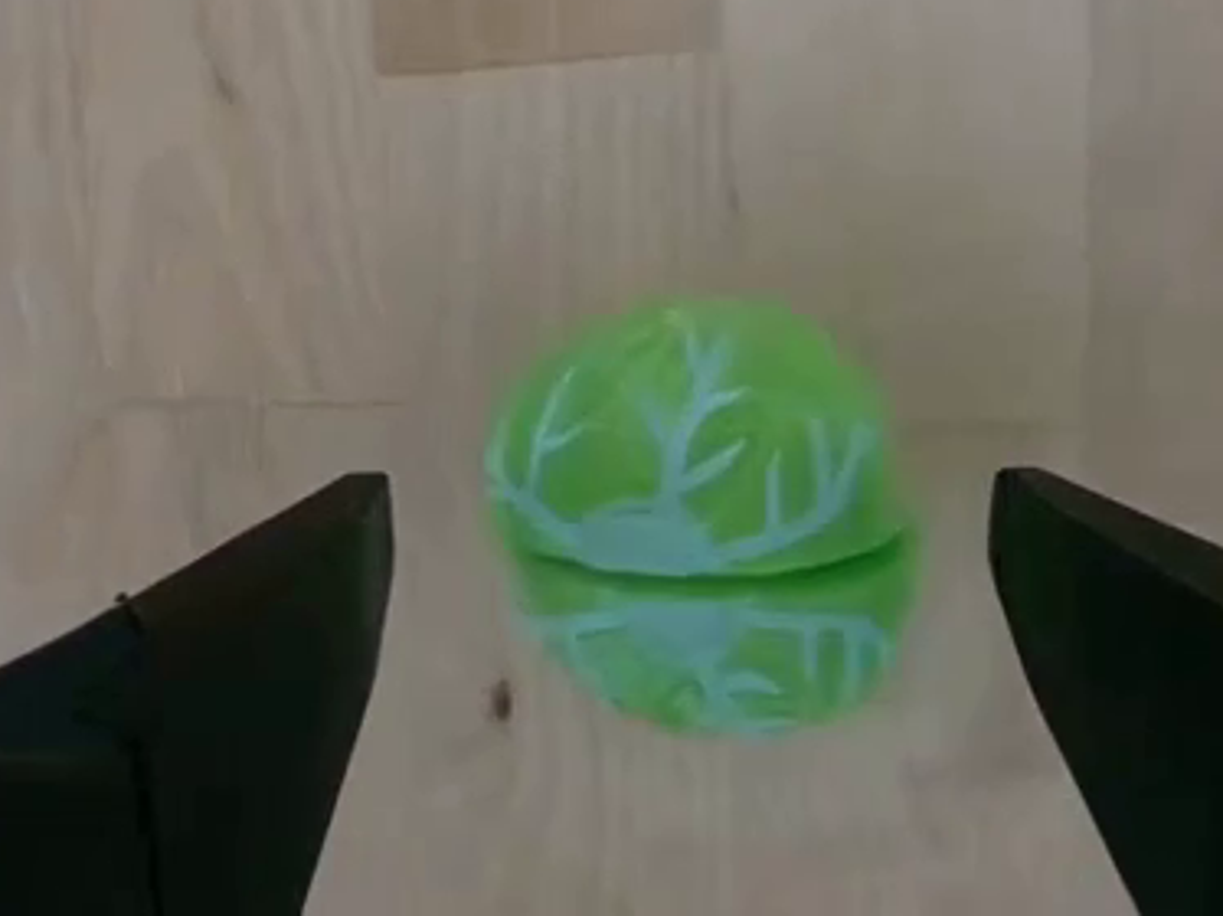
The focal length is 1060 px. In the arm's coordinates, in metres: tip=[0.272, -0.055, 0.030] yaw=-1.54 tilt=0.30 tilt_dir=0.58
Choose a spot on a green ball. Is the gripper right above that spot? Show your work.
Green ball: pixel (701, 521)
Going straight down, the gripper lands at: (691, 509)
Error right in the image ≈ 0.001 m
Error up in the image ≈ -0.002 m
Image right, in the arm's axes = (cos(yaw), sin(yaw)) = (cos(-1.54), sin(-1.54)) = (0.031, -1.000)
Image up, in the arm's axes = (-sin(yaw), cos(yaw)) = (1.000, 0.031)
Move = error right × image right + error up × image up = 0.001 × (0.031, -1.000) + (-0.002) × (1.000, 0.031) = (-0.002, -0.001) m
Goal = tip + move = (0.272, -0.055) + (-0.002, -0.001) = (0.270, -0.056) m
Distance to move = √((-0.002)² + (-0.001)²) = 0.002 m
Lined up (within 0.02 m)? 0.002 < 0.02, so yes
